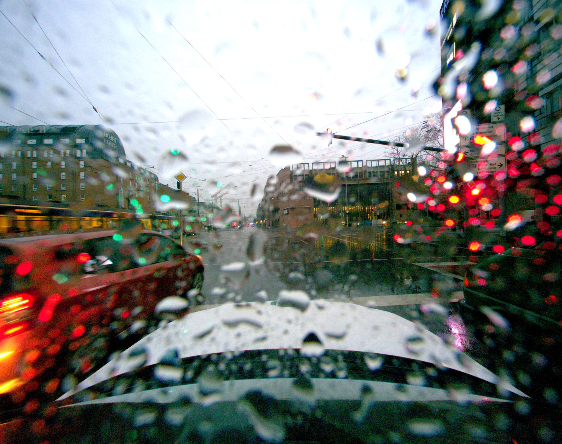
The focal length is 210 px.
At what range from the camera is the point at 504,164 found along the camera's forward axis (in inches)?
458

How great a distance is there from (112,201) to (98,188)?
191 inches

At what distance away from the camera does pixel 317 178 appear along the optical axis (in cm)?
6639

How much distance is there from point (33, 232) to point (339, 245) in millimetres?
42461

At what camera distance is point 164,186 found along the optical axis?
10312 mm

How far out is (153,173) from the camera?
10057 mm

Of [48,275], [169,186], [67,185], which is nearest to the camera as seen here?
[48,275]

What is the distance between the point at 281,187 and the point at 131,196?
159 ft

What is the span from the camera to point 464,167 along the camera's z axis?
12063mm

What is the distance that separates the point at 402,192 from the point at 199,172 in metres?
67.4

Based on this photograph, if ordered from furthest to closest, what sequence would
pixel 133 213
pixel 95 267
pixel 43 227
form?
pixel 133 213, pixel 95 267, pixel 43 227

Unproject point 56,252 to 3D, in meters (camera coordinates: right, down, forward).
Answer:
(-2.18, 0.30, 2.01)

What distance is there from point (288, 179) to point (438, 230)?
5610 centimetres

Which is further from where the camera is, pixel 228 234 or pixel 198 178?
pixel 228 234

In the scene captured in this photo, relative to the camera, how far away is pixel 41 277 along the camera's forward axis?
1.80 m

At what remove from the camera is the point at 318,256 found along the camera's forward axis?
9310 millimetres

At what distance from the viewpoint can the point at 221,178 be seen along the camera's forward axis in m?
11.1

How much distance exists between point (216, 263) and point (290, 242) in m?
61.0

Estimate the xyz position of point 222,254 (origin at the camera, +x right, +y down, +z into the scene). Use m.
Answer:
(-3.16, 1.66, 10.60)

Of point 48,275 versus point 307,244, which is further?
point 307,244

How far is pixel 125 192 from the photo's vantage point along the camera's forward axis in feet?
204

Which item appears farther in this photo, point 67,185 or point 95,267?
point 67,185

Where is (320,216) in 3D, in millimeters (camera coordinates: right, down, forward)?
(9901, -1129, 58631)
